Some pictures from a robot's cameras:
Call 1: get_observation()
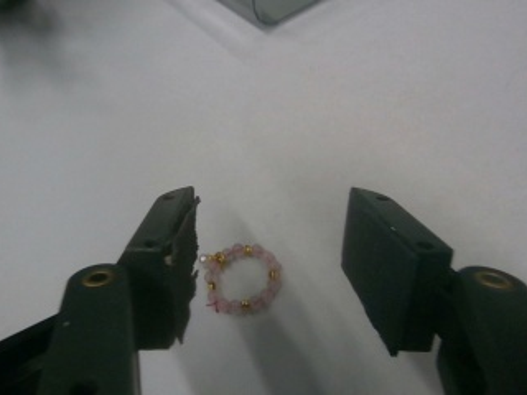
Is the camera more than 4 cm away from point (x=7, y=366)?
Yes
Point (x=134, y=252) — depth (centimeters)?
6.9
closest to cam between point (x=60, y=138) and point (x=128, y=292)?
point (x=128, y=292)
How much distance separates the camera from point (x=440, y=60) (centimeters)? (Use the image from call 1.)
18.9
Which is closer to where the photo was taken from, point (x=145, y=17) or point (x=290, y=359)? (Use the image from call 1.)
point (x=290, y=359)
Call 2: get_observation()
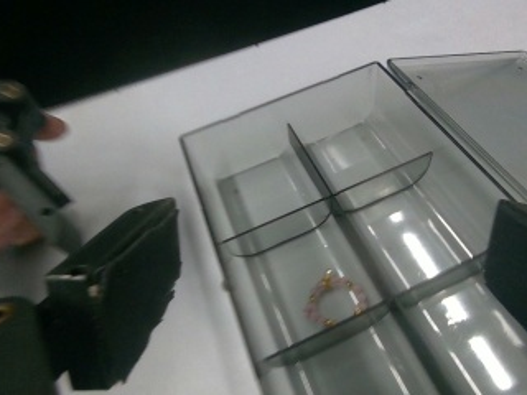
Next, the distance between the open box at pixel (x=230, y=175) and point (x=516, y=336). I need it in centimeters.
17.4
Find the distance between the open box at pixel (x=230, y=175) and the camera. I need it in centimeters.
23.1
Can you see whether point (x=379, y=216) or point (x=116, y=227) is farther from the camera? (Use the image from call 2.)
point (x=379, y=216)
